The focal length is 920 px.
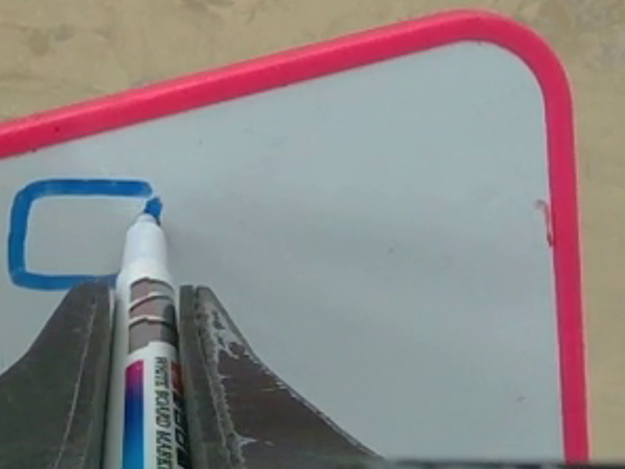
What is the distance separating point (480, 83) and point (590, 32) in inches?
14.89

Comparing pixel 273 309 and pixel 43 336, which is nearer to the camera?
pixel 43 336

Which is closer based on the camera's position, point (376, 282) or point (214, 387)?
point (214, 387)

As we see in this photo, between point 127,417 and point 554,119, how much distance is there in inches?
4.80

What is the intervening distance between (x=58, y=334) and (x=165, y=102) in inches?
2.68

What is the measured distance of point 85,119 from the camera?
16.6 centimetres

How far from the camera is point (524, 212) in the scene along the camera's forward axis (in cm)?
20.2

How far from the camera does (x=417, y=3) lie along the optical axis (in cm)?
54.4

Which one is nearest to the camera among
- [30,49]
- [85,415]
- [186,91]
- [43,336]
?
[85,415]

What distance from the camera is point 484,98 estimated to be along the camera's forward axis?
19.0 centimetres

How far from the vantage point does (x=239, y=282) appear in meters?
0.188

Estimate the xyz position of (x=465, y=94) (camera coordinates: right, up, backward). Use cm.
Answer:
(3.0, 2.8, -18.9)

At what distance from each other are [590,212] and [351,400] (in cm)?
29.7

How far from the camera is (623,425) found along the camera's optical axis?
1.359 ft

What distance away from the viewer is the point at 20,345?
17.9 cm

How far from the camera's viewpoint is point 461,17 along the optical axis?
183 millimetres

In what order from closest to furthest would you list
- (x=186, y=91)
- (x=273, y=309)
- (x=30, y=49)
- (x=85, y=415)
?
(x=85, y=415), (x=186, y=91), (x=273, y=309), (x=30, y=49)

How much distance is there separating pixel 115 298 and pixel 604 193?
1.252 feet

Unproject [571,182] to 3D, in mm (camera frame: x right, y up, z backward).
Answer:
(53, 11, -203)

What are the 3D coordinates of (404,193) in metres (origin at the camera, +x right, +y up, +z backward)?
(0.018, 0.009, -0.192)

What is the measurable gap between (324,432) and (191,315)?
1.67 inches

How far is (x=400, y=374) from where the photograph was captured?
20.8 centimetres

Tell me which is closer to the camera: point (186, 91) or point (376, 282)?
point (186, 91)
